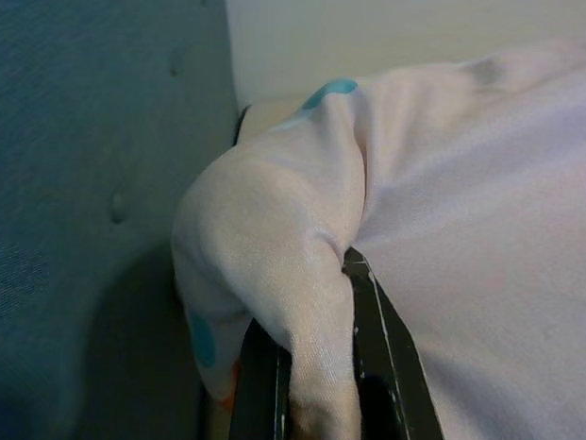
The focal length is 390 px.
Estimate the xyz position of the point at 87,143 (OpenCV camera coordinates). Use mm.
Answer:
(-129, -48, 241)

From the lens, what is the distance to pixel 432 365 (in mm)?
90

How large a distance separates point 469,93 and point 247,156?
8.7cm

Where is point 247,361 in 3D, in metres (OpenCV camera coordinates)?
(-0.008, 0.026, 0.070)

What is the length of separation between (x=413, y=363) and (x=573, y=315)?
5.9cm

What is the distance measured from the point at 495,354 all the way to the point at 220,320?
2.66 inches

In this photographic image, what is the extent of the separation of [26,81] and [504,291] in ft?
0.73

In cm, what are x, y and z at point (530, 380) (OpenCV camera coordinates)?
(5.3, 3.6, 8.6)

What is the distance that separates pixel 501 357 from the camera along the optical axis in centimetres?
9.0

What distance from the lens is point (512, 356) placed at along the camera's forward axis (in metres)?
0.09

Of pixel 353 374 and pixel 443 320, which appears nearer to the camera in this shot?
pixel 353 374

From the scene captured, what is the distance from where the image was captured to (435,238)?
0.12 m

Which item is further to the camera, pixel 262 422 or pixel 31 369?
pixel 31 369

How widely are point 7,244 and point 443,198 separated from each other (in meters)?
0.19

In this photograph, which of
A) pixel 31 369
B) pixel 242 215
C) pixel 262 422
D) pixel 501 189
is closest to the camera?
pixel 262 422

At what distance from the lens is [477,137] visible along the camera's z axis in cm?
12.2

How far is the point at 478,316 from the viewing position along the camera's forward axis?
0.328 ft

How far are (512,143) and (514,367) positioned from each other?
0.07 meters

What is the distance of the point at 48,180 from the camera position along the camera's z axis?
20.4 cm

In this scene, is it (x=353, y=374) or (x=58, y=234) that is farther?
(x=58, y=234)

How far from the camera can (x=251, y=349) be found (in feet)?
0.23

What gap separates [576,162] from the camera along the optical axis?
0.430ft

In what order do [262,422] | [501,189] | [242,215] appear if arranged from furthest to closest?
[501,189], [242,215], [262,422]
